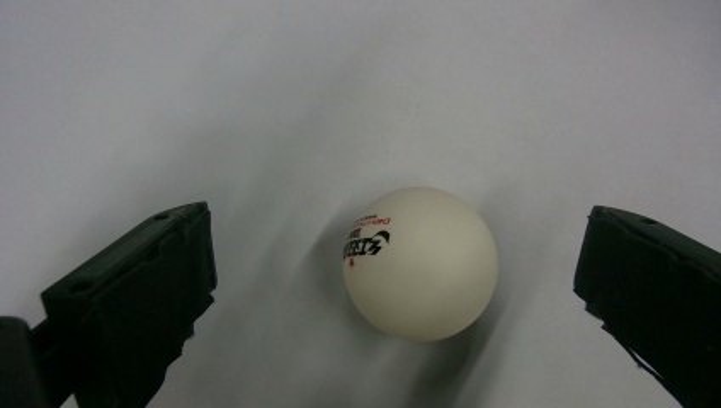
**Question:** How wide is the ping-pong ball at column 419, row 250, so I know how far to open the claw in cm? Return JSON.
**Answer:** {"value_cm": 3.8}

